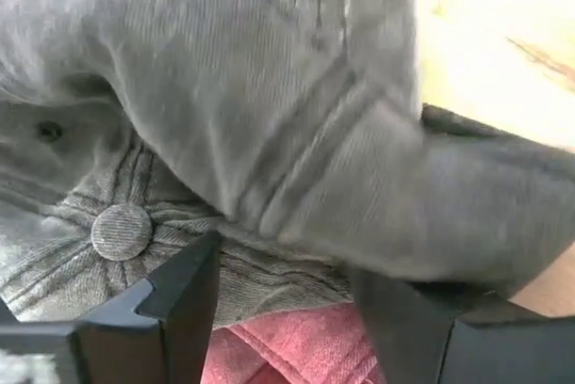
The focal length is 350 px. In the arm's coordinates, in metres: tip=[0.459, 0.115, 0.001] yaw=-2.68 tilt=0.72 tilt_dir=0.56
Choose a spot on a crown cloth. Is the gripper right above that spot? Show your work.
Crown cloth: at (270, 271)
Spot straight below the gripper: (291, 252)
Gap right in the picture ≈ 0.003 m
Gap up in the picture ≈ 0.001 m
Picture right, in the arm's axes = (cos(yaw), sin(yaw)) = (cos(-2.68), sin(-2.68)) = (-0.895, -0.445)
Picture up, in the arm's axes = (-sin(yaw), cos(yaw)) = (0.445, -0.895)
Move = gap right · picture right + gap up · picture up = 0.003 · (-0.895, -0.445) + 0.001 · (0.445, -0.895) = (-0.002, -0.002) m
Target = tip + move = (0.459, 0.115) + (-0.002, -0.002) = (0.457, 0.113) m
Length of the move = √((-0.002)² + (-0.002)²) = 0.003 m
Lined up (within 0.02 m)? 0.003 < 0.02, so yes
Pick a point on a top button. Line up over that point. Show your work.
Top button: at (121, 232)
Spot straight below the gripper: (291, 252)
Gap right in the picture ≈ -0.037 m
Gap up in the picture ≈ 0.008 m
Picture right, in the arm's axes = (cos(yaw), sin(yaw)) = (cos(-2.68), sin(-2.68)) = (-0.895, -0.445)
Picture up, in the arm's axes = (-sin(yaw), cos(yaw)) = (0.445, -0.895)
Move = gap right · picture right + gap up · picture up = -0.037 · (-0.895, -0.445) + 0.008 · (0.445, -0.895) = (0.037, 0.009) m
Target = tip + move = (0.459, 0.115) + (0.037, 0.009) = (0.496, 0.124) m
Length of the move = √(0.037² + 0.009²) = 0.038 m
Already lined up (within 0.02 m)? 0.038 ≥ 0.02, so no
